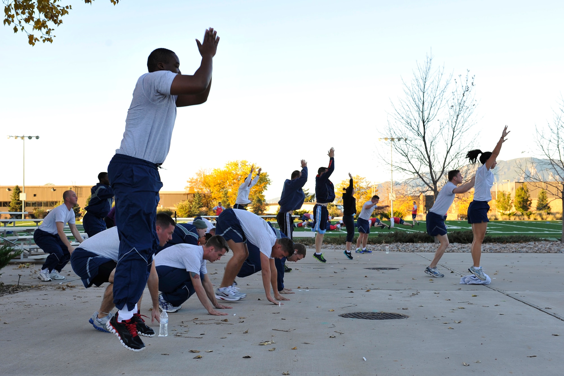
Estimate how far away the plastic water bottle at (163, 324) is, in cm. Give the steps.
Opposite edges: (165, 309), (162, 336)
Real size ≈ 21.4 cm
Size in pixels = sqrt((165 - 162)^2 + (336 - 309)^2) = 27 px
Focal length ≈ 490 px
Depth = focal length * real size / size in pixels = 490 * 21.4 / 27 = 388.4 cm
